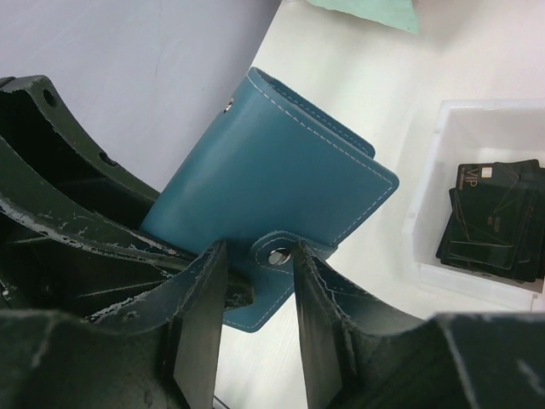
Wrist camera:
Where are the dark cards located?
In the white container.

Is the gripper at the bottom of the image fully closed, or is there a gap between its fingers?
There is a gap between its fingers.

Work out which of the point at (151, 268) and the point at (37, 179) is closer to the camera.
It looks like the point at (37, 179) is nearer.

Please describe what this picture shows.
The picture shows a gripper with two dark fingers in front of a stitched blue item with a snap fastener, beside a worn dark green object, with a white container of dark cards to the right on a pale surface.

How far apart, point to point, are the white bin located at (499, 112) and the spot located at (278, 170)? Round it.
About 30 centimeters, straight-line.

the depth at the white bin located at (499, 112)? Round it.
Roughly 34 centimeters.

